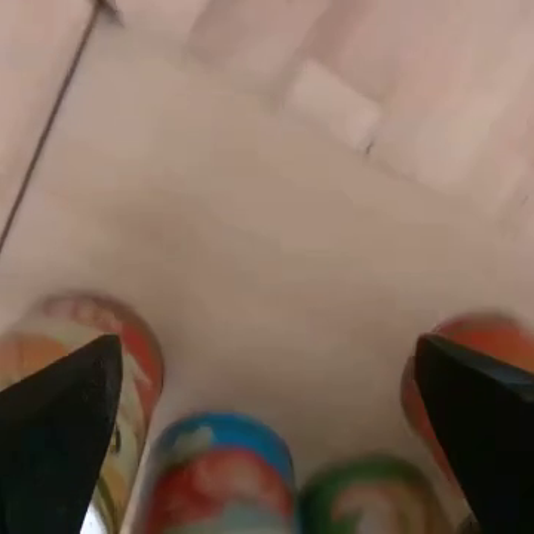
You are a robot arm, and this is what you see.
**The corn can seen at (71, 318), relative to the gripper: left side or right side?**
Left.

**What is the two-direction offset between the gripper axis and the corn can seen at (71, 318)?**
You'd move 7.4 centimetres left and 2.9 centimetres down.

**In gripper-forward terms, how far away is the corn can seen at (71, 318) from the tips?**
7.5 centimetres from the fingertips.

